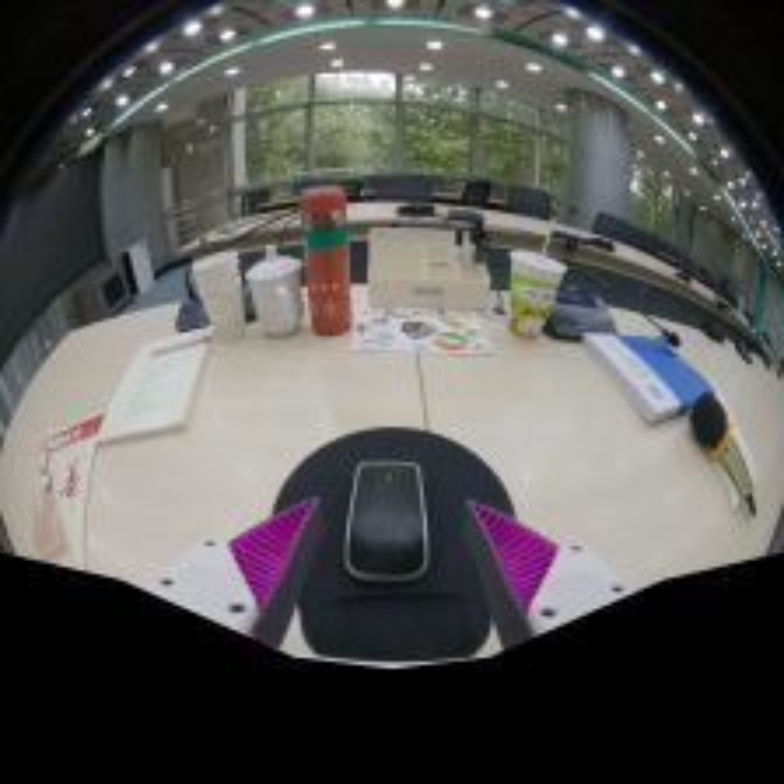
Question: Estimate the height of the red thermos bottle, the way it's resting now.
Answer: Approx. 8.4 in.

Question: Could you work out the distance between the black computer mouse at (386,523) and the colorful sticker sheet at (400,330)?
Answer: Approx. 12.8 in.

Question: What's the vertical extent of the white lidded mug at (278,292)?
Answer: Approx. 4.6 in.

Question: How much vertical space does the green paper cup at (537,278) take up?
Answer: Approx. 5.3 in.

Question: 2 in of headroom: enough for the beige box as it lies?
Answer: Nope.

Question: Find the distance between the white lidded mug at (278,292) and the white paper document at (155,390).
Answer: Approx. 9.3 in.

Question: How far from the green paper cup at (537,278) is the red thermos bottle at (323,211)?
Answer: Approx. 12.2 in.

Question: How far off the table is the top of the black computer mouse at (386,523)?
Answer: Approx. 0.8 in.

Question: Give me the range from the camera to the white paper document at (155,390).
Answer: Approx. 13.7 in.

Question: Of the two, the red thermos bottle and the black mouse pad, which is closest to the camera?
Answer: The black mouse pad.

